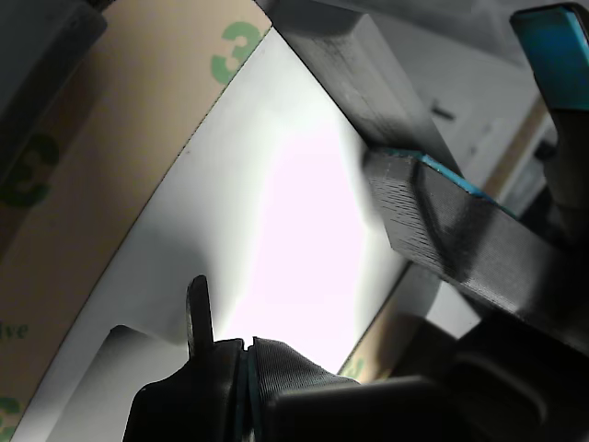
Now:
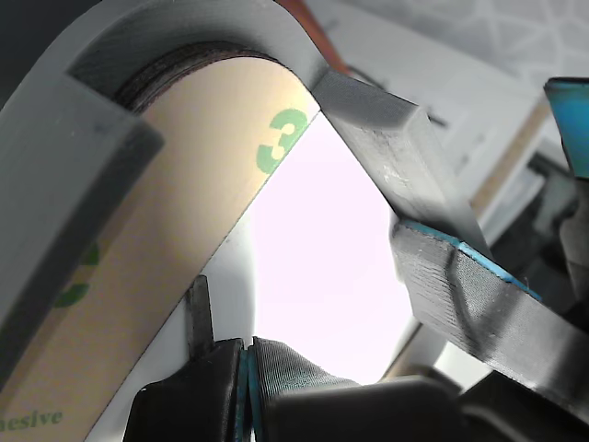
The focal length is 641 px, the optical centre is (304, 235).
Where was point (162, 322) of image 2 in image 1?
[124, 231]
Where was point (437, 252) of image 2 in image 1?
[402, 168]
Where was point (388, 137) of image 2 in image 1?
[338, 46]
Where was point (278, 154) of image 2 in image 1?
[232, 65]
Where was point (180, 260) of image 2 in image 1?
[139, 166]
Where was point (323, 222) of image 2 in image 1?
[287, 142]
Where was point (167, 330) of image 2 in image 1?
[131, 241]
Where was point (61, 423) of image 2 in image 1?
[26, 335]
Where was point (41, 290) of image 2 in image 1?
out of view
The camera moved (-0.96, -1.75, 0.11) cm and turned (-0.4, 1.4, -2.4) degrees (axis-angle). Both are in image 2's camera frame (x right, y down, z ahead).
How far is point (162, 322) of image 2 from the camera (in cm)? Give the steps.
Same point in image 1: (124, 231)
Lens distortion: too large to triangulate
Depth ~ 10.5 cm
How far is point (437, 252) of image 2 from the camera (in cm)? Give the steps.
Same point in image 1: (402, 168)
Lens distortion: small
With the camera's turn undone = (402, 168) rotated by (0.4, -1.4, 2.4) degrees = (389, 168)
Parallax in y = 168 - 252 = -84 px
Pixels from centre = 168 - 235 = -67 px
Depth = (focal length * move down - pixels from centre * move ahead) / parallax = (641 * (-1.75) - (-67) * 0.11) / (-84) = (-1121.75 - (-7.37)) / (-84) = -1114.38 / (-84) = 13.3 cm
